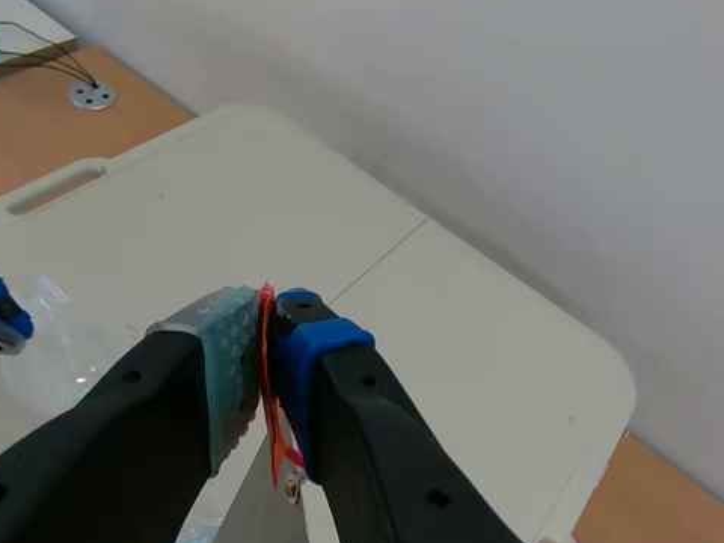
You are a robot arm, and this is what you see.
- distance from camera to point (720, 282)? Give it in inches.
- I'd say 25.7 in.
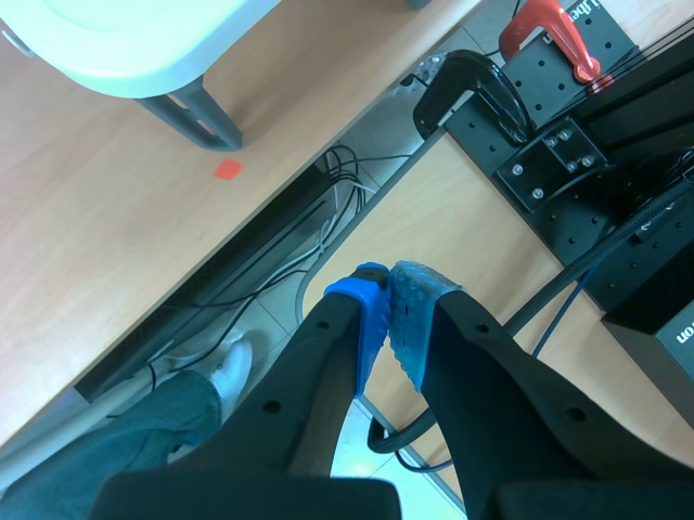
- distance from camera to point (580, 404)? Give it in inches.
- I'd say 2.7 in.
